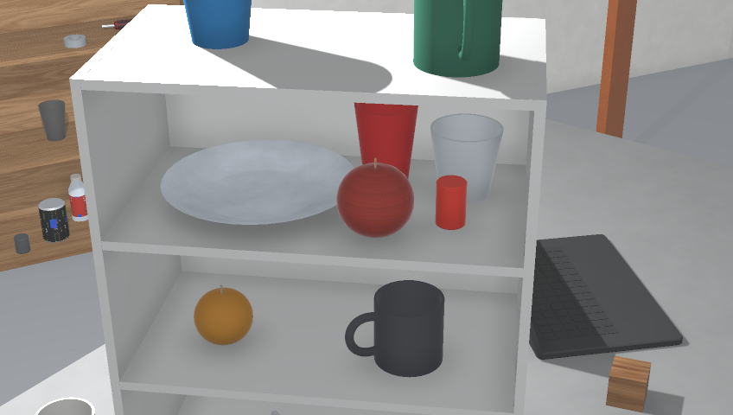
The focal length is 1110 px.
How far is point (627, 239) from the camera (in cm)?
189.2
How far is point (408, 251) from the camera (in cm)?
111.9
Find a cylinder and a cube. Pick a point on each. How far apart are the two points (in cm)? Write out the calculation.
Cylinder: pixel (450, 202), depth ~ 114.2 cm
Cube: pixel (627, 384), depth ~ 145.6 cm
Difference across the image ~ 35.0 cm
Depth difference = 145.6 - 114.2 = 31.4 cm
Straight-line distance = sqrt(difference across the image**2 + depth difference**2) = sqrt(35.0**2 + 31.4**2) = 47.0 cm
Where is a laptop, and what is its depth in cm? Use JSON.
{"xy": [591, 302], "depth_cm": 168.8}
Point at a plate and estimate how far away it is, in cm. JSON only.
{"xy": [256, 181], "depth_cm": 125.4}
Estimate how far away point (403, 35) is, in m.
1.171
